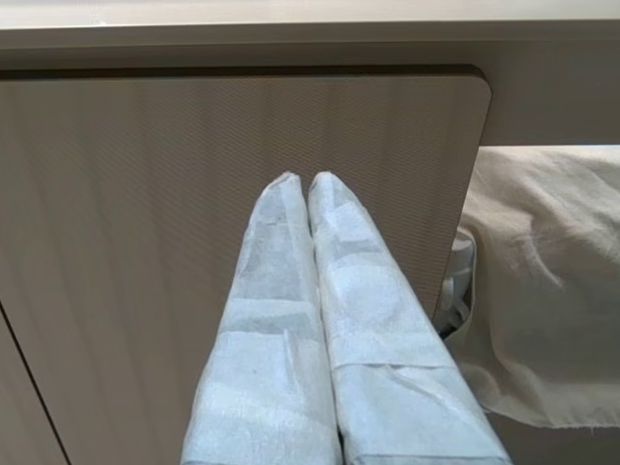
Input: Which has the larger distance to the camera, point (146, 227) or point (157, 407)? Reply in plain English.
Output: I think point (157, 407).
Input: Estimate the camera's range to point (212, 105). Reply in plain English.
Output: The camera is 0.449 metres from point (212, 105).
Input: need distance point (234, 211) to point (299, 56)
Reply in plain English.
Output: It comes to 0.141 metres.
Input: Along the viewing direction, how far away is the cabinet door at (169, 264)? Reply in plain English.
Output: Its depth is about 0.555 metres.
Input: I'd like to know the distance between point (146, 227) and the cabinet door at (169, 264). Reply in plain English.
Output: Around 0.046 metres.
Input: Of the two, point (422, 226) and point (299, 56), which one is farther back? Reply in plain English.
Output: Looks like point (422, 226).
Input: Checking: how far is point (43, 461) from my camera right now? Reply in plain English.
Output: It's 0.783 metres away.
